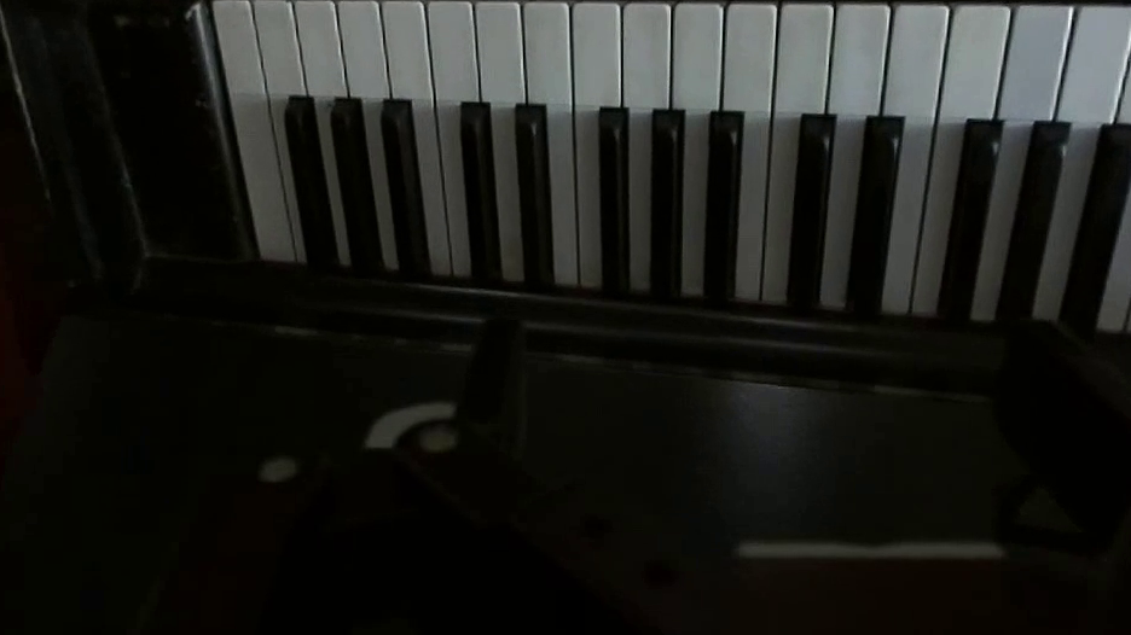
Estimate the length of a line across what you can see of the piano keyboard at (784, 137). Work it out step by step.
True span ≈ 14.4 cm
Edges: (783, 304), (786, 4)
Apparent span = √((786 − 783)² + (304 − 4)²) = 300 px
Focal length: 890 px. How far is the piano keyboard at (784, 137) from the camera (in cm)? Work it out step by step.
Depth = focal length × true span / apparent span = 890 × 14.4 / 300 = 42.7 cm
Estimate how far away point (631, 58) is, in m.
0.410
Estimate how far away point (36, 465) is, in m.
0.448
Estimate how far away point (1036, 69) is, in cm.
37.0
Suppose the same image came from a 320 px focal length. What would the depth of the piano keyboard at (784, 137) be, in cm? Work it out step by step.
Depth = focal length × true span / apparent span = 320 × 14.4 / 300 = 15.4 cm
